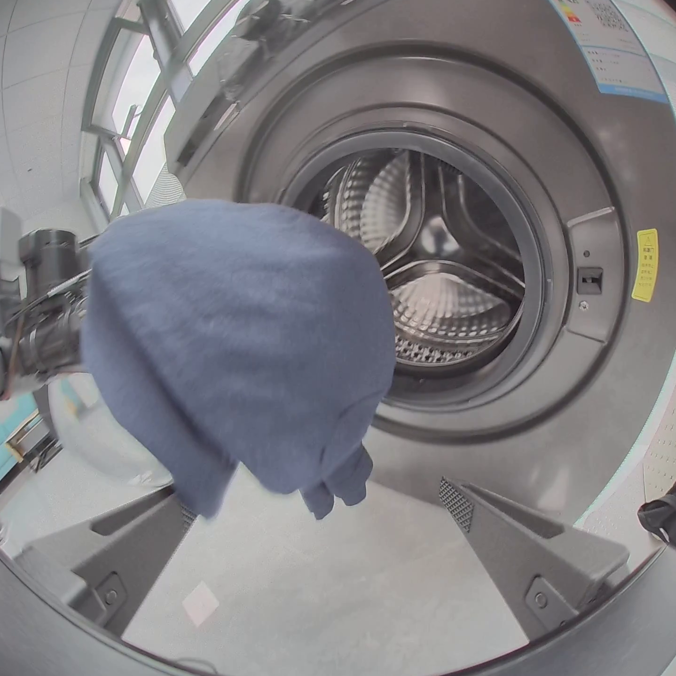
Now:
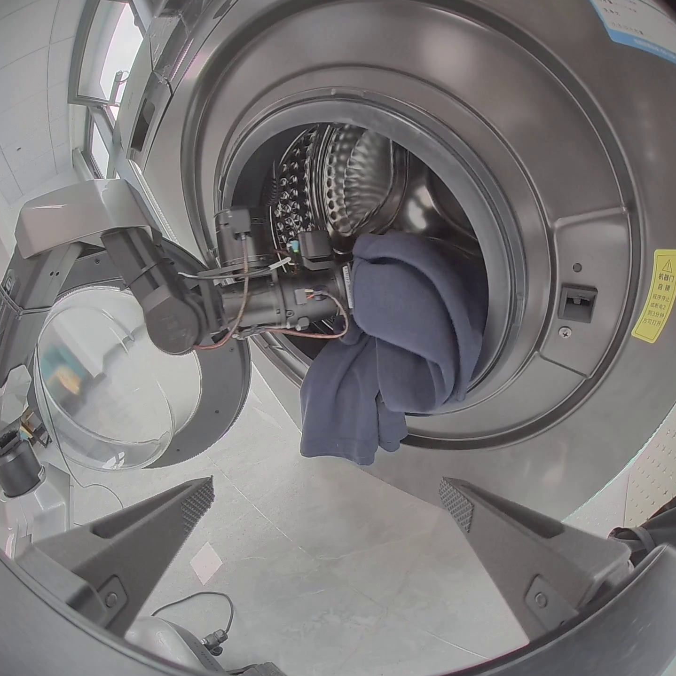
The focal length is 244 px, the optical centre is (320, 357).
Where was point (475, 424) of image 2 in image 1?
[514, 408]
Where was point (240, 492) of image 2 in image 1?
[257, 519]
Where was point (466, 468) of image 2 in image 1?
[504, 460]
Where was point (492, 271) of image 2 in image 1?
[526, 260]
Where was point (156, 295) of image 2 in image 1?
moved
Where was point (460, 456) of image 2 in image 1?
[499, 446]
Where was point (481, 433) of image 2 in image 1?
[520, 416]
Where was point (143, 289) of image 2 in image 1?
moved
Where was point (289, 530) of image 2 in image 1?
[314, 555]
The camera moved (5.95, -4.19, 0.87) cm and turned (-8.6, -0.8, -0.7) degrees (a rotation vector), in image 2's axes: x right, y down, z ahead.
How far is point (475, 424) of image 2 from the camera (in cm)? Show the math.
Match in image 1: (514, 408)
Lens distortion: too large to triangulate
Depth by eye ~ 21.4 cm
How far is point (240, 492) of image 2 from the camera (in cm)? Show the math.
Match in image 1: (257, 519)
Lens distortion: too large to triangulate
Depth by eye ~ 60.9 cm
